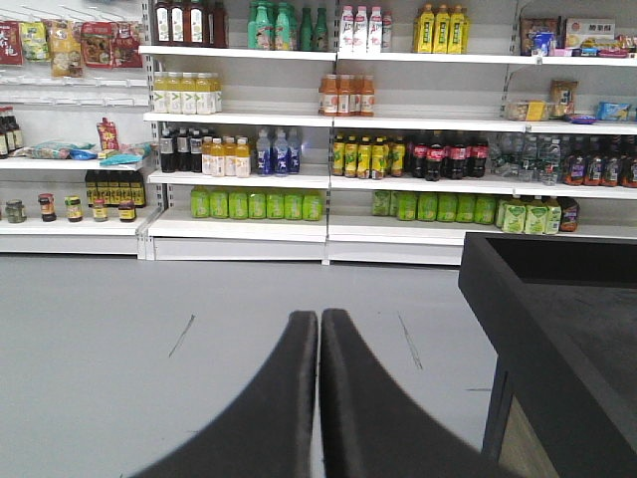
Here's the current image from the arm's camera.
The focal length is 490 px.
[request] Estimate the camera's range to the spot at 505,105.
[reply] around 2.57 m
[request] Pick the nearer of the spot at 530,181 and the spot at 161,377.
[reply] the spot at 161,377
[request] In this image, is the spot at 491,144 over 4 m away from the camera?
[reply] no
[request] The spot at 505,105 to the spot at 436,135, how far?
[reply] around 0.42 m
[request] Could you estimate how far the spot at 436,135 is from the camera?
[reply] around 2.49 m
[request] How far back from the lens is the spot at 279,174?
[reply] around 2.41 m
